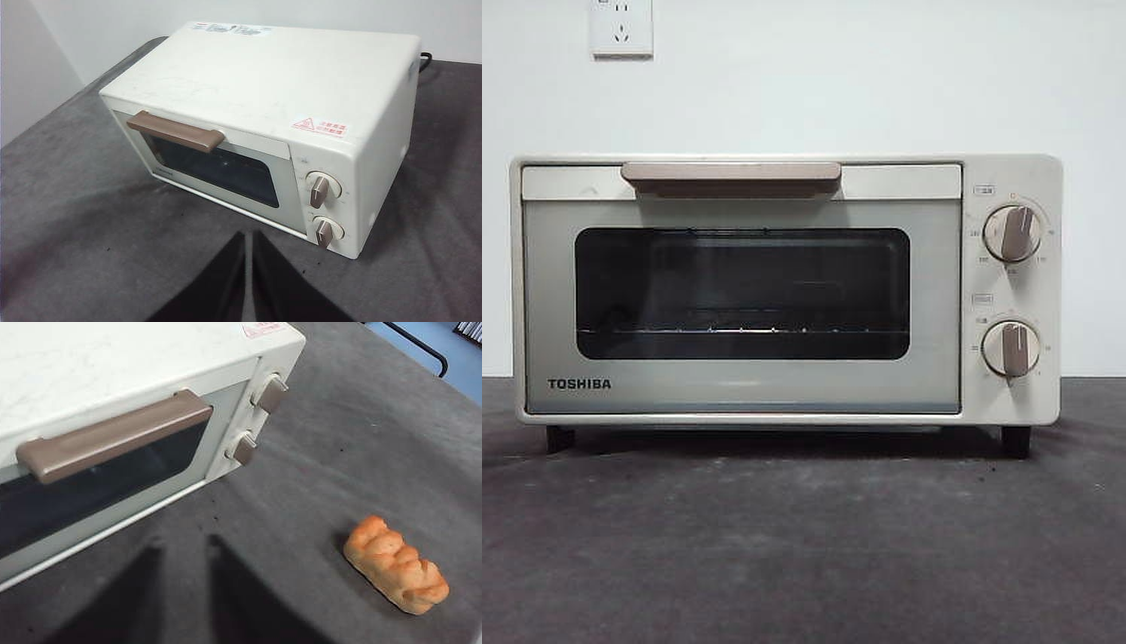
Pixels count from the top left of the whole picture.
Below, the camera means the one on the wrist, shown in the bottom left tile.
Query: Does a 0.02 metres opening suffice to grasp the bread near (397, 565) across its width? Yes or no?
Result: No
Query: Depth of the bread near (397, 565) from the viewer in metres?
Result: 0.489 metres
